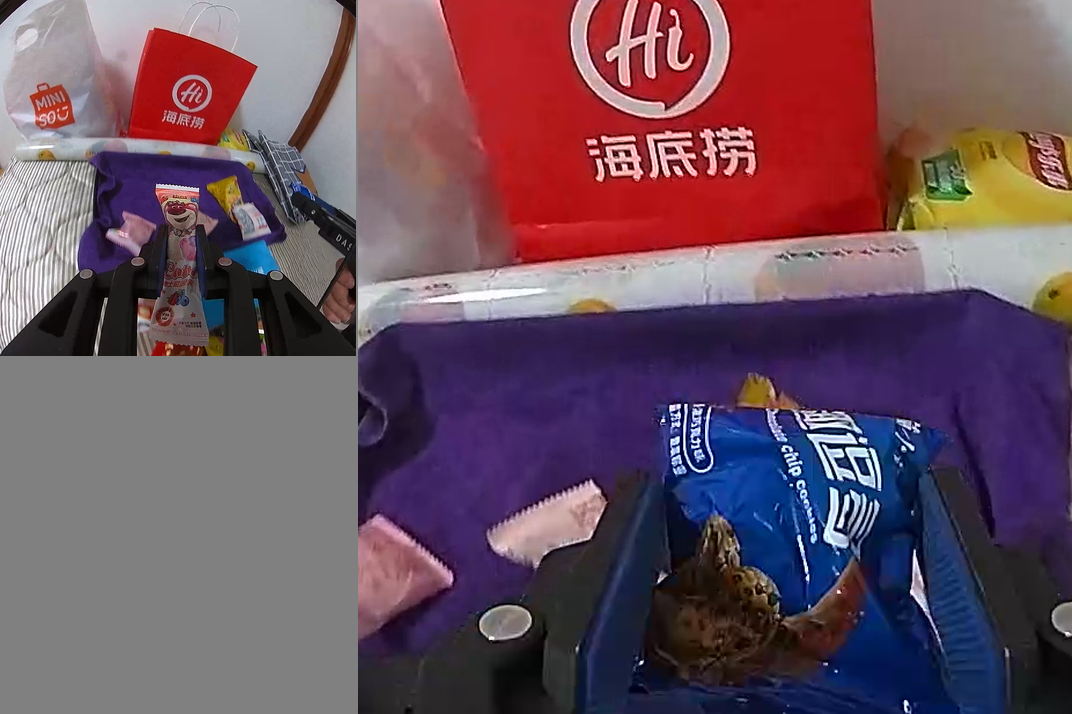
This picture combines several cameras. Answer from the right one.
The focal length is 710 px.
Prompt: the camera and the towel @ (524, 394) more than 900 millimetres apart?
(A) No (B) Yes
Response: (A)

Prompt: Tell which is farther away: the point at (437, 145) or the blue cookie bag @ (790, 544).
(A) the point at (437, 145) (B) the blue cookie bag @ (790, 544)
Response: (A)

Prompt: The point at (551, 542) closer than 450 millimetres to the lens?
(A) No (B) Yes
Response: (B)

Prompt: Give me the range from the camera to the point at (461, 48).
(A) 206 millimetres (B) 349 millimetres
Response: (B)

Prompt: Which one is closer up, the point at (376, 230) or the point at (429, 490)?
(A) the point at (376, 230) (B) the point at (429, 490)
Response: (B)

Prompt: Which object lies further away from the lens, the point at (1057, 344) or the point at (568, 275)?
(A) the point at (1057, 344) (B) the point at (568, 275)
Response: (B)

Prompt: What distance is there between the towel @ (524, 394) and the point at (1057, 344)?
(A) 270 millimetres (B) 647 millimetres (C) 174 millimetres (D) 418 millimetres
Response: (A)

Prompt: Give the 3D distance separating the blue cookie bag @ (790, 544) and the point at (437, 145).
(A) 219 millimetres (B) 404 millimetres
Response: (B)

